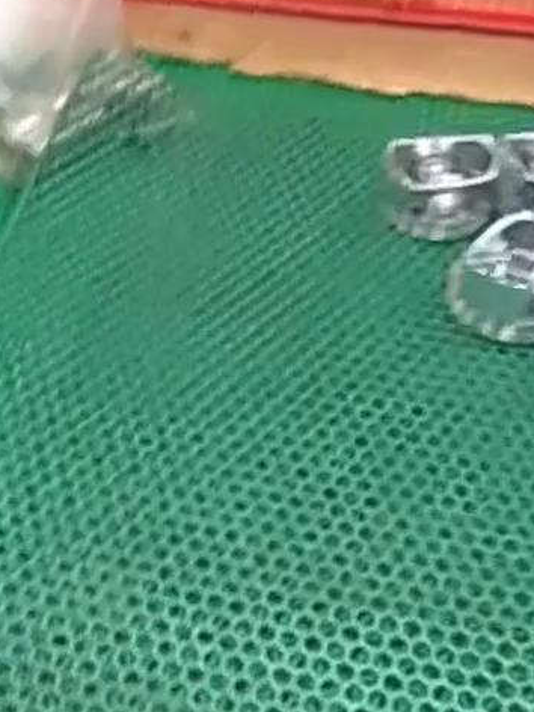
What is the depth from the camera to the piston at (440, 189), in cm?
70.9
